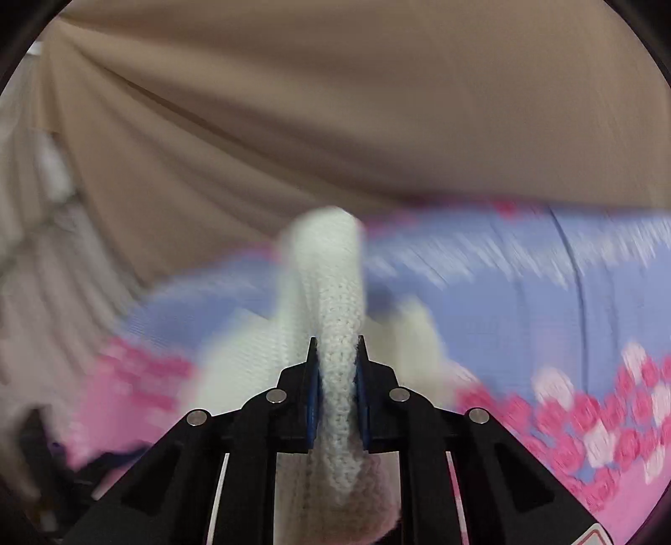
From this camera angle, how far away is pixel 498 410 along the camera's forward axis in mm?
162

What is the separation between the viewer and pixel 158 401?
29.3cm

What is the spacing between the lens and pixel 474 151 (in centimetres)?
22.7

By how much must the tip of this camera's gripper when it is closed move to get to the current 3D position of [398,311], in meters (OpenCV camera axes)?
(0.059, -0.004, 0.125)

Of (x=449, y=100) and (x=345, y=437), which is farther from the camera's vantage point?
(x=449, y=100)

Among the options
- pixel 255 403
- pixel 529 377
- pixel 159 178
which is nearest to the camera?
pixel 255 403

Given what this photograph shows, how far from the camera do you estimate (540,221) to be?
0.259 m

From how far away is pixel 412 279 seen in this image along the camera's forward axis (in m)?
0.268

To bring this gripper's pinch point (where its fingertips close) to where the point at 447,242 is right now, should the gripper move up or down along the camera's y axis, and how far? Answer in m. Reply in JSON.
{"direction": "up", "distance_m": 0.080}

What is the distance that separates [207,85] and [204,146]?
0.124 metres

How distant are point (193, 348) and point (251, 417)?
0.333 meters

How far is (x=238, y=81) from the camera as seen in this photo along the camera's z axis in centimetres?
20.7

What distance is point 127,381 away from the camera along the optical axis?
35.2 centimetres

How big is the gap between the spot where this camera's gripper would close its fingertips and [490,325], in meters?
0.163

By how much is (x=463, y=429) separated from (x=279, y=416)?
56 mm

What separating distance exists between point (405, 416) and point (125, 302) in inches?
33.95

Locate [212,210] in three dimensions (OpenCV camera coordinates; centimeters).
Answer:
(-24.5, -13.3, 45.3)

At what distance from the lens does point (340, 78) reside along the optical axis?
196 mm

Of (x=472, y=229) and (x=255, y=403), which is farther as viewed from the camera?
(x=472, y=229)

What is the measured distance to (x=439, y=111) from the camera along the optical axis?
0.202m

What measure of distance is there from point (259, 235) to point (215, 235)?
10.5 centimetres

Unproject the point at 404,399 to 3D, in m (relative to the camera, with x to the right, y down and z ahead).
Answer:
(0.021, 0.038, 0.074)

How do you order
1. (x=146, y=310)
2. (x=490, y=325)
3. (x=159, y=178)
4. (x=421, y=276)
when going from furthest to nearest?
(x=146, y=310) → (x=159, y=178) → (x=421, y=276) → (x=490, y=325)

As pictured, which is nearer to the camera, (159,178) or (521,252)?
(521,252)

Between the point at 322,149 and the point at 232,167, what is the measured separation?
16.8 centimetres

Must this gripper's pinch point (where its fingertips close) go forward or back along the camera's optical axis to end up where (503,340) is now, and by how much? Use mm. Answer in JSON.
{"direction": "forward", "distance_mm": 68}

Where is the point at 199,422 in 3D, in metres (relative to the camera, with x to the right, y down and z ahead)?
(-0.042, 0.043, 0.061)
